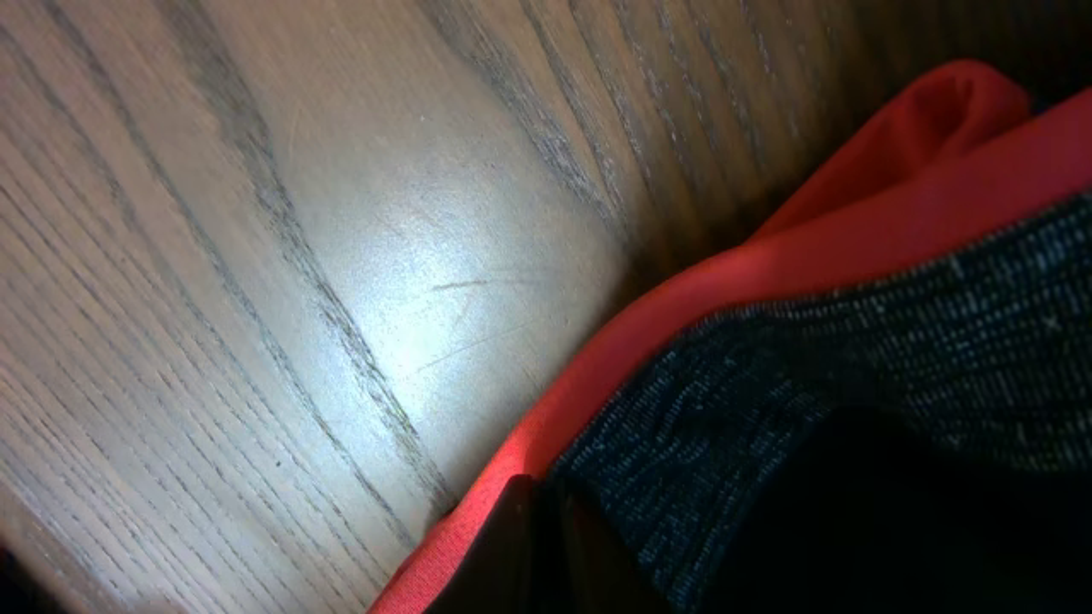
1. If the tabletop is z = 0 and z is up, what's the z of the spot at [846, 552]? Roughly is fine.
Its height is 2 cm.
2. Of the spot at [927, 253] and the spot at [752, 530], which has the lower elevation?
The spot at [752, 530] is lower.
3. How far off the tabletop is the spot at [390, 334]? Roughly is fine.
Its height is 0 cm.
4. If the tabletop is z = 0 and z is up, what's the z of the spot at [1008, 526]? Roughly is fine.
Its height is 2 cm.
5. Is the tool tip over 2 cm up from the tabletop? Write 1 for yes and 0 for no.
1.
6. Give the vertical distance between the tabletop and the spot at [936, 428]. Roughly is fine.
It's 2 cm up.
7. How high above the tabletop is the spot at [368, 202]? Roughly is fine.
Its height is 0 cm.
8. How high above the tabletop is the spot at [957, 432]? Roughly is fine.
It's 2 cm up.
